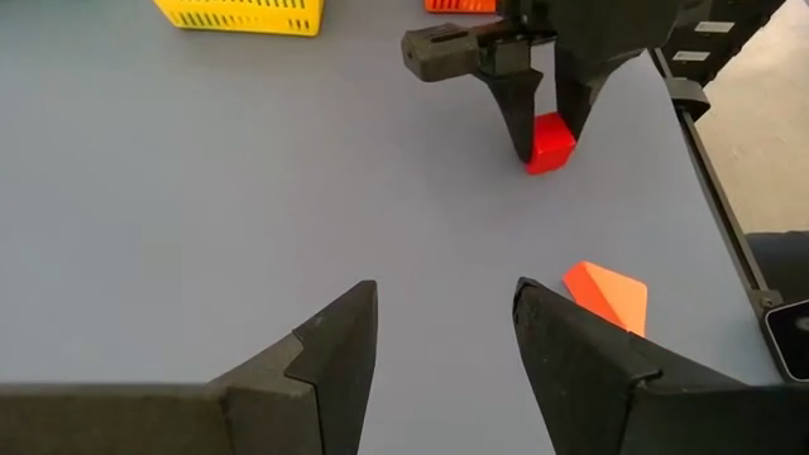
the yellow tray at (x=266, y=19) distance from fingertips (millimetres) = 329
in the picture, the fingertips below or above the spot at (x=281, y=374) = above
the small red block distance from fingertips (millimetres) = 209
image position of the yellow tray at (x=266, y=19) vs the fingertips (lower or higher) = higher
